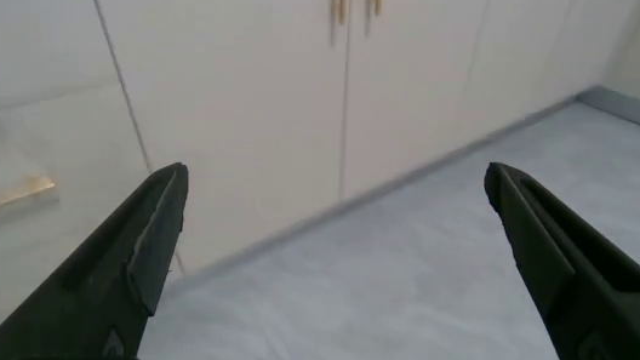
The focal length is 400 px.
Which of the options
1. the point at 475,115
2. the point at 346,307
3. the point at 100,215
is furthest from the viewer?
the point at 475,115

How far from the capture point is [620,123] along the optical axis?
1.554m

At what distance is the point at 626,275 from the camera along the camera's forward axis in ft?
0.264

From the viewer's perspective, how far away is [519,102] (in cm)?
135.9

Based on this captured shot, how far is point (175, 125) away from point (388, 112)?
529 mm

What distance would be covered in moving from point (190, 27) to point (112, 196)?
305mm

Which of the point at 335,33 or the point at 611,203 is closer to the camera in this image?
the point at 335,33

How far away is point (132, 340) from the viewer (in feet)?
0.284

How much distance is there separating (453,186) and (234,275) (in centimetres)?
70.7

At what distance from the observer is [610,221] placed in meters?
1.118

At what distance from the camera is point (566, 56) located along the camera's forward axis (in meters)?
1.387

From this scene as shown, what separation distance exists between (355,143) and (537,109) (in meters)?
0.901

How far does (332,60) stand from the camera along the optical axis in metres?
0.793

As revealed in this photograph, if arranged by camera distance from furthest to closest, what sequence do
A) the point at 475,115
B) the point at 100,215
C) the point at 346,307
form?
1. the point at 475,115
2. the point at 346,307
3. the point at 100,215

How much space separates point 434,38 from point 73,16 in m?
0.741

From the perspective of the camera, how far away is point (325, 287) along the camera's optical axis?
36.08 inches

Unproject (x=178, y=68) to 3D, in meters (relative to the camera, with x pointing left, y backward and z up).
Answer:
(0.218, -0.603, 0.172)

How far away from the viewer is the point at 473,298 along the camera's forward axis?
0.899 metres

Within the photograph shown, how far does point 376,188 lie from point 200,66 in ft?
2.285

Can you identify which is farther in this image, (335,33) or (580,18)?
(580,18)

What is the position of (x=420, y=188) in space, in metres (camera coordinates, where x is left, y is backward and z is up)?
(-0.301, -1.206, -0.027)

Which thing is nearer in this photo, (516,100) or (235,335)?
(235,335)

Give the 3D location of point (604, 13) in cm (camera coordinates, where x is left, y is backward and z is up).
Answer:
(-98.1, -138.2, 57.4)
